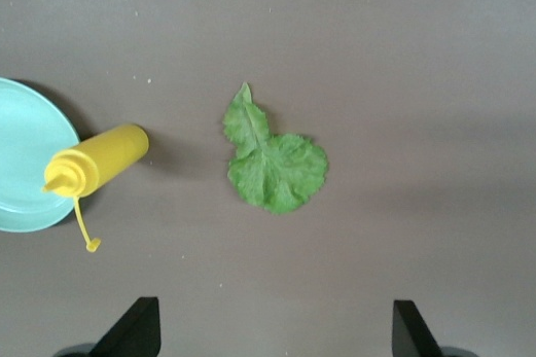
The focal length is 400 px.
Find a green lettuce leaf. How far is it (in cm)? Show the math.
Position in the image: (277, 172)
Opposite edges: (223, 123), (309, 197)
Apparent span = √((309 - 223)² + (197 - 123)²) = 113 px
Actual span ≈ 14.5 cm
Distance from the camera = focal length × actual span / apparent span = 400 × 14.5 / 113 = 51.3 cm
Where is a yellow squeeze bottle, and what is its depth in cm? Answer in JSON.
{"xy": [78, 170], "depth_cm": 35.9}
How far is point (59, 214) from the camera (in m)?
0.508
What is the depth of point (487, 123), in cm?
49.9
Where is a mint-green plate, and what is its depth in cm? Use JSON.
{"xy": [21, 129], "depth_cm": 49.3}
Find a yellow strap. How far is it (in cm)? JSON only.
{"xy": [92, 244], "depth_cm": 39.9}
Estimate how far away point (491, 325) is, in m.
0.589
